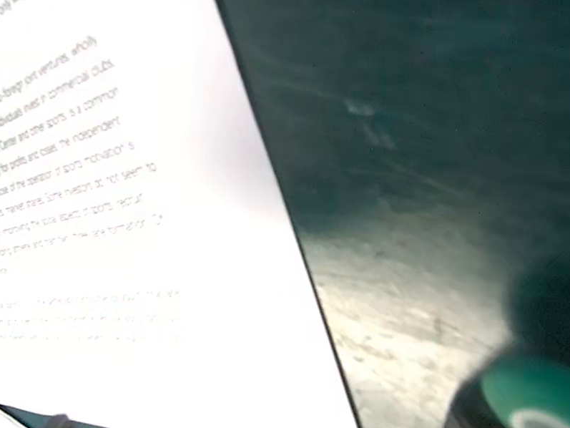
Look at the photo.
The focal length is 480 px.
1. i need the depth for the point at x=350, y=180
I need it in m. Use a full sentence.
The point at x=350, y=180 is at a depth of 0.089 meters.
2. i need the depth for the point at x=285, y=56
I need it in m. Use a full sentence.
The point at x=285, y=56 is at a depth of 0.087 meters.
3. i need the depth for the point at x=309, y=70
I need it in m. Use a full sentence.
The point at x=309, y=70 is at a depth of 0.085 meters.
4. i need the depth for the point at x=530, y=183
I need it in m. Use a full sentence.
The point at x=530, y=183 is at a depth of 0.075 meters.
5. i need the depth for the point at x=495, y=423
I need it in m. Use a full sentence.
The point at x=495, y=423 is at a depth of 0.093 meters.
